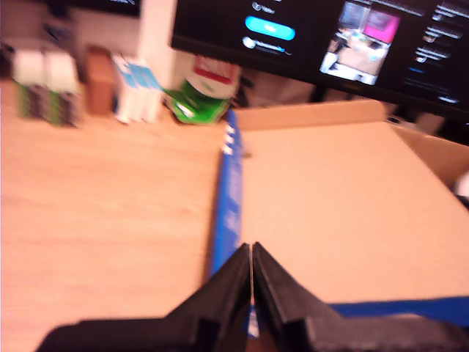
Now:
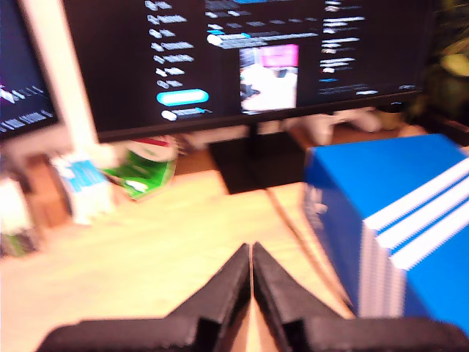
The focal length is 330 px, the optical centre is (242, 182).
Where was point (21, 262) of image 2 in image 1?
[52, 128]
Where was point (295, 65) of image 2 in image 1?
[389, 42]
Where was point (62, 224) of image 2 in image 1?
[103, 115]
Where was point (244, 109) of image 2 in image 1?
[322, 66]
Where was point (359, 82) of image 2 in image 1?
[444, 86]
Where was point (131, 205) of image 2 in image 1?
[173, 125]
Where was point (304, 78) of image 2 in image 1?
[393, 59]
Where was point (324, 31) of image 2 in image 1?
[433, 17]
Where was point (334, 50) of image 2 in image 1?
[432, 41]
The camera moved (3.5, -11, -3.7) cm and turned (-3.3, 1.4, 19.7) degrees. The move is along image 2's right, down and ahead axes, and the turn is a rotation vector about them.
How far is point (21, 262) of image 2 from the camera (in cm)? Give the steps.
In image 1: (52, 128)
Lens distortion: small
Without the rotation = (52, 128) rotated by (3.3, -1.4, -19.7) degrees = (30, 178)
Disparity in y = 178 - 262 = -84 px
Pixels from centre = 178 - 182 = -4 px
Depth = (focal length * move down - pixels from centre * move ahead) / disparity = (330 * (-11) - (-4) * (-3.7)) / (-84) = (-3630 - 14.8) / (-84) = -3644.8 / (-84) = 43.4 cm
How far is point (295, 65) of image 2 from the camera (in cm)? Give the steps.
In image 1: (389, 42)
Lens distortion: small
Without the rotation = (389, 42) rotated by (3.3, -1.4, -19.7) degrees = (324, -21)
Disparity in y = -21 - 65 = -86 px
Pixels from centre = -21 - 182 = -203 px
Depth = (focal length * move down - pixels from centre * move ahead) / disparity = (330 * (-11) - (-203) * (-3.7)) / (-86) = (-3630 - 751.1) / (-86) = -4381.1 / (-86) = 50.9 cm
